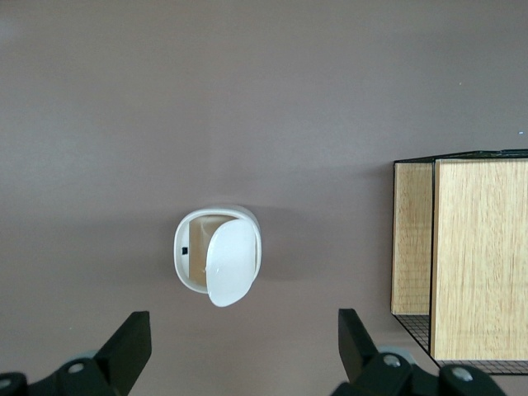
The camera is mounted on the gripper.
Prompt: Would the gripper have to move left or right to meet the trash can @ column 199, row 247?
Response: left

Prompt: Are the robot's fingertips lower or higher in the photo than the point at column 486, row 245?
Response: lower

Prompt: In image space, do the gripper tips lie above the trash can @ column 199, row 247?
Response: no

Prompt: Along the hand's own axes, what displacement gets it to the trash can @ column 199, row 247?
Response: 9.6 cm to the left, then 6.3 cm down, then 32.5 cm forward

